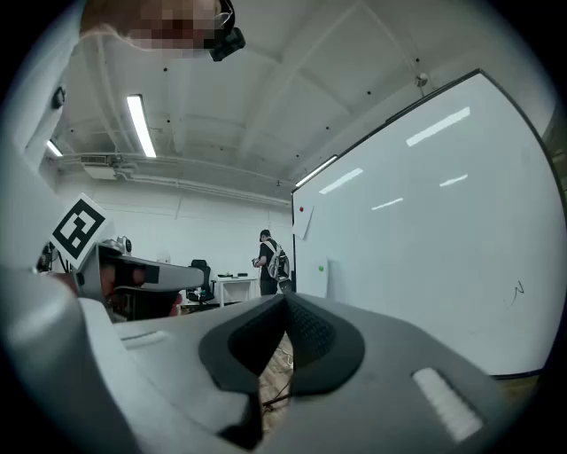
Operator: The point at x=347, y=270 from the point at x=383, y=285, distance?
1: 10 cm
2: 16 cm
3: 26 cm
Robot: 2: 16 cm
Operator: What's the as-the-crow-flies distance from the point at x=275, y=169 to the point at x=221, y=163?
1: 80 cm
2: 157 cm
Robot: 2: 157 cm
Operator: The point at x=264, y=189 closer than 200 cm to the lens?
1: Yes
2: No
Robot: 2: No
Operator: I want to know how far the point at x=347, y=270 is from the camera.
1: 164 cm
2: 92 cm
3: 51 cm
Robot: 3: 51 cm
